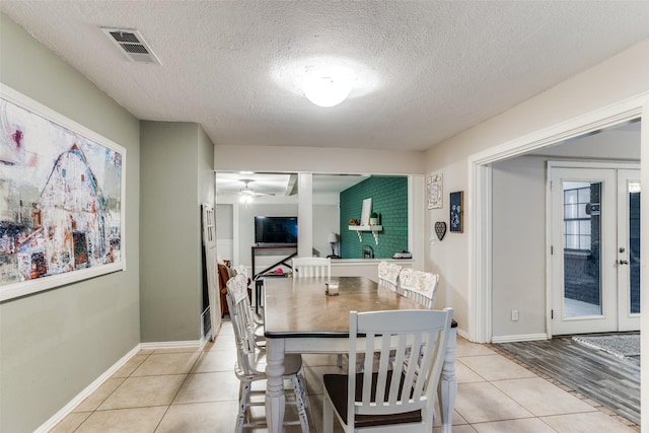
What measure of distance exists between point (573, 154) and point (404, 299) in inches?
115

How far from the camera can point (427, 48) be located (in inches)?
85.4

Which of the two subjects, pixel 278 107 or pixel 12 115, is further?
pixel 278 107

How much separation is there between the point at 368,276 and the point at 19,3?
4417 millimetres

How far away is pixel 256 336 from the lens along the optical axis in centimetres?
268

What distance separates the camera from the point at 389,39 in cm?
206

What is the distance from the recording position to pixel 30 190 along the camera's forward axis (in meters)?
2.01

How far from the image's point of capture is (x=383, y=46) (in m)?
2.14

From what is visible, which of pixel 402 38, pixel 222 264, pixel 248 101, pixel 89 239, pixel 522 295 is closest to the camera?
pixel 402 38

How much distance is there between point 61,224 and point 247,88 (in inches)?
64.3

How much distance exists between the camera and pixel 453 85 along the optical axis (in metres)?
2.73

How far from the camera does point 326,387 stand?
1.83 m

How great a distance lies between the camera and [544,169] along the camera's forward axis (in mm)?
3955

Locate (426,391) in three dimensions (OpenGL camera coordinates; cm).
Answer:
(48, -82, -164)

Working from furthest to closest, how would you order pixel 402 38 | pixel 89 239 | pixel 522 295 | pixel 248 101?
pixel 522 295 → pixel 248 101 → pixel 89 239 → pixel 402 38

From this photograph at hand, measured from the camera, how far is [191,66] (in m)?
2.42

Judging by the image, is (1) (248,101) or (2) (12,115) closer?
(2) (12,115)

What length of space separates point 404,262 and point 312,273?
5.58 ft

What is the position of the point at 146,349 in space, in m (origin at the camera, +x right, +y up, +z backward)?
(-1.84, -1.37, -3.61)

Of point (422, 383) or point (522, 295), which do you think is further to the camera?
point (522, 295)

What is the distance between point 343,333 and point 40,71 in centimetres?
234

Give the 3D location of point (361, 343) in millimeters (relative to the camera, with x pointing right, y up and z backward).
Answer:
(191, -655, -1808)

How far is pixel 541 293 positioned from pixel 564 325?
499mm
